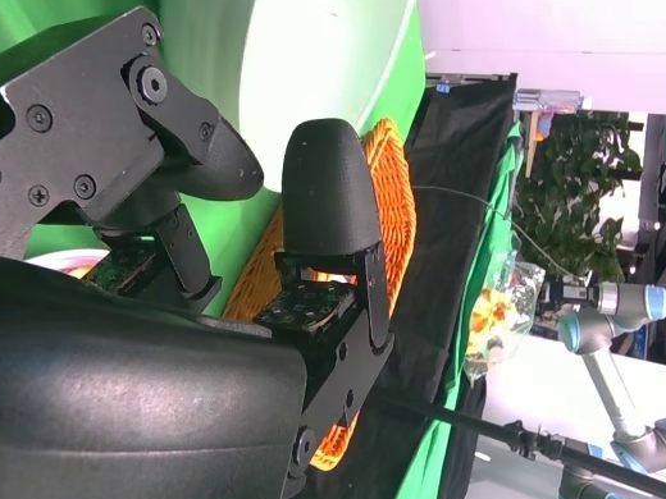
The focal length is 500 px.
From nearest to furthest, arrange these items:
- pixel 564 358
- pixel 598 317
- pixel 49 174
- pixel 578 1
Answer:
pixel 49 174
pixel 598 317
pixel 564 358
pixel 578 1

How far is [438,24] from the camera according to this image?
2457 millimetres

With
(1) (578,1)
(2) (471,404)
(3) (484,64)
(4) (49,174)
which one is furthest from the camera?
(3) (484,64)

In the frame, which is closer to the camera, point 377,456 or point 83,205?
point 83,205

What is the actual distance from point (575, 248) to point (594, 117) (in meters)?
1.093

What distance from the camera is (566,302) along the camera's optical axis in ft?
3.854

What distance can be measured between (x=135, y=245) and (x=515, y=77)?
123.3cm

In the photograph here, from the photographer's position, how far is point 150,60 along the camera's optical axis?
117mm

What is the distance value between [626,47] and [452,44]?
77.0 centimetres

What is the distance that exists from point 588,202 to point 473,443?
336.6 centimetres

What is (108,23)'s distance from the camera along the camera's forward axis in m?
0.106

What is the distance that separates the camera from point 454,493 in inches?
44.84

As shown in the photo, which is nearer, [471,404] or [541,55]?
[471,404]

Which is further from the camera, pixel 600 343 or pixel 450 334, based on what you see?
pixel 600 343

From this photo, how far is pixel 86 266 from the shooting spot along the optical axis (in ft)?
0.863

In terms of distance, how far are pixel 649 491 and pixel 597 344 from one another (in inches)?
29.56

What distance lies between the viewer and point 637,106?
2.399 metres

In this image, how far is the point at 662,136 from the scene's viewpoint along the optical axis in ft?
16.684

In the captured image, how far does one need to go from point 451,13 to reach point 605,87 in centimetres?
80.9

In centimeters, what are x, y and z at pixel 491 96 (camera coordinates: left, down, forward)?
(-37.6, -36.5, 119.2)

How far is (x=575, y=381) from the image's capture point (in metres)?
1.726

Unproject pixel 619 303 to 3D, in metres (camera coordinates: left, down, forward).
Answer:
(-0.638, 0.121, 1.131)

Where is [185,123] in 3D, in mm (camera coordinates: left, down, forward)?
(39, -34, 130)
